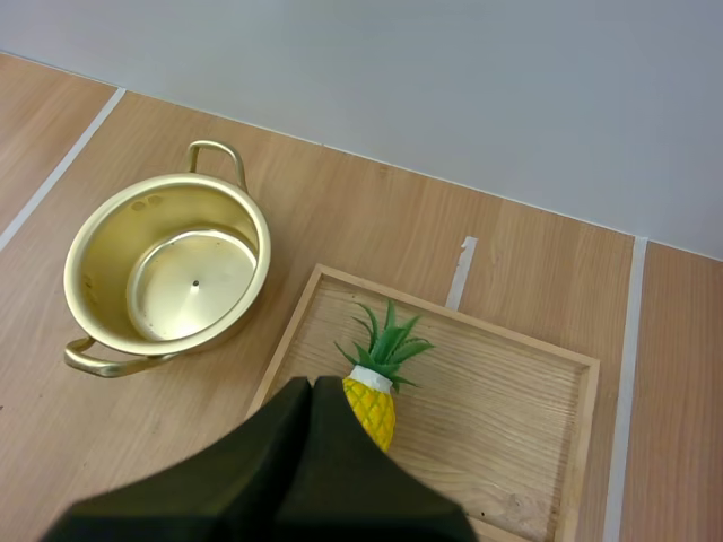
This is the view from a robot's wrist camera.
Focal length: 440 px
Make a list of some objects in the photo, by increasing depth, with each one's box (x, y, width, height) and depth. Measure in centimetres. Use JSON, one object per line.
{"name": "yellow toy pineapple", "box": [334, 299, 100, 153], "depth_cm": 32.2}
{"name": "wooden tray", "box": [250, 266, 349, 276], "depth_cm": 36.2}
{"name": "gold metal pot", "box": [64, 141, 206, 236], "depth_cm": 42.4}

